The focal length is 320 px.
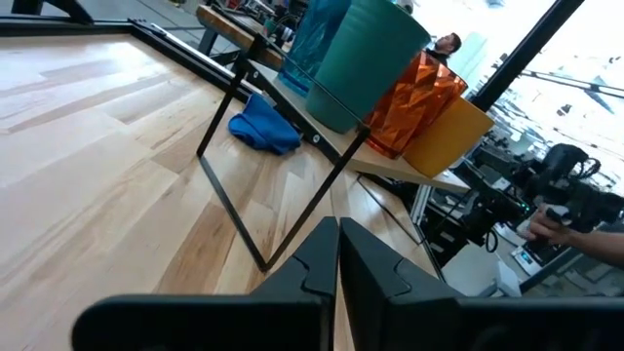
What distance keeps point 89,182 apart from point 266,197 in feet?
0.713

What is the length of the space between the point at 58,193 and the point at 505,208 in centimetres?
88.4

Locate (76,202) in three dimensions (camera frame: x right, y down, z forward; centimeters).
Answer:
(-20.6, 2.1, 27.0)

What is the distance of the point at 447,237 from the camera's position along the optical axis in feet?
2.812

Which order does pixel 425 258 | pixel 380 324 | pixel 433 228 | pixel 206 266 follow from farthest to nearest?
pixel 433 228, pixel 425 258, pixel 206 266, pixel 380 324

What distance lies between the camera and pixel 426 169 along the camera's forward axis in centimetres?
42.5

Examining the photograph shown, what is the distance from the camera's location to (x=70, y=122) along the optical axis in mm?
343

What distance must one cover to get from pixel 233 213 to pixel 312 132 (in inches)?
5.86

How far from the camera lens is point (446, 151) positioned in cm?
40.8

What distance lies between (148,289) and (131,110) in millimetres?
285

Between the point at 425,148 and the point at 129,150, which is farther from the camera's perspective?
the point at 425,148

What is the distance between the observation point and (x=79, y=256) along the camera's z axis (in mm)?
235

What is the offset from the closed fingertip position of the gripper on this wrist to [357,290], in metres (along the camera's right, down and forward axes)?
(0.001, 0.009, -0.032)

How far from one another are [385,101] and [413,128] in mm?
46

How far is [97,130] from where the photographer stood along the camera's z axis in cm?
35.9

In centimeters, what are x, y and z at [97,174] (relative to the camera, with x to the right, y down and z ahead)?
(-21.3, -0.4, 30.8)

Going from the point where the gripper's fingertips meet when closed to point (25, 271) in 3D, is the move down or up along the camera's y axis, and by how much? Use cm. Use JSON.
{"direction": "down", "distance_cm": 4.3}

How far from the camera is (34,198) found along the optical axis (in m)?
0.251

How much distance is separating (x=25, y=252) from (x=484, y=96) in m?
0.782

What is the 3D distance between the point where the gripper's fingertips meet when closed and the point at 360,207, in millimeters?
527

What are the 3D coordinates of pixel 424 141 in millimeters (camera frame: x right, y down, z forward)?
(144, -47, 411)

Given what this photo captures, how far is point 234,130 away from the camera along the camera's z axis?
0.550 meters

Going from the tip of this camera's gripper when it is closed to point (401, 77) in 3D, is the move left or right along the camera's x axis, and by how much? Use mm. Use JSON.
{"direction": "right", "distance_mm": 85}

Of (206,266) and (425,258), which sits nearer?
(206,266)

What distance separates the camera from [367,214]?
0.616 m

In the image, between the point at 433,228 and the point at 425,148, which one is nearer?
the point at 425,148

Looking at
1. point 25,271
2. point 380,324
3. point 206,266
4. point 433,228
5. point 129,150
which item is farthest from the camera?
point 433,228
